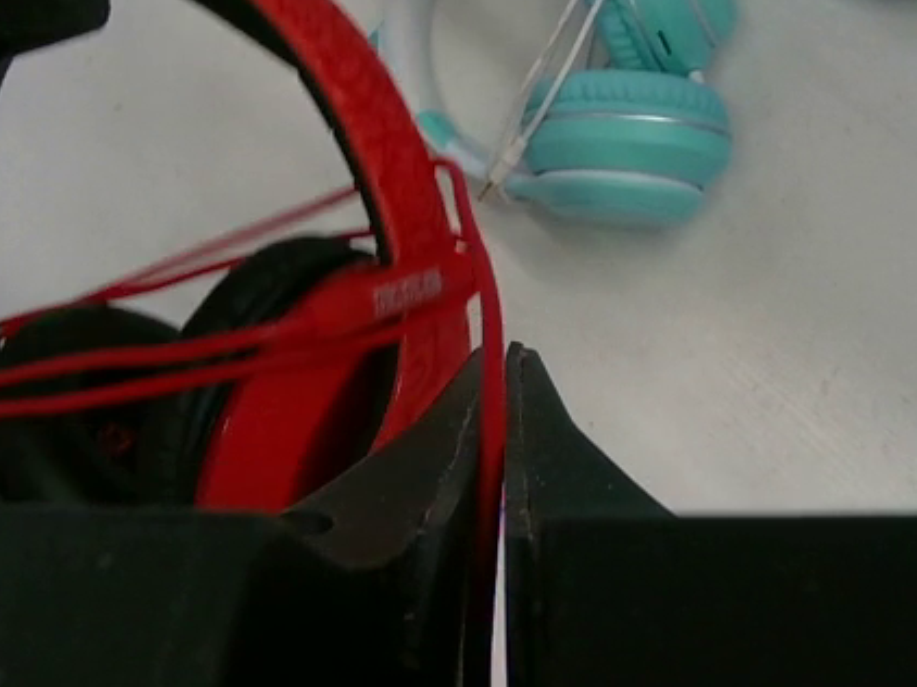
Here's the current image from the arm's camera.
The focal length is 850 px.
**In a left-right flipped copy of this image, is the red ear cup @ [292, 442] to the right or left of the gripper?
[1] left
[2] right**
2

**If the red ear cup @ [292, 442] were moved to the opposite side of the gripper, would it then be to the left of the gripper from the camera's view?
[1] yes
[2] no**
2

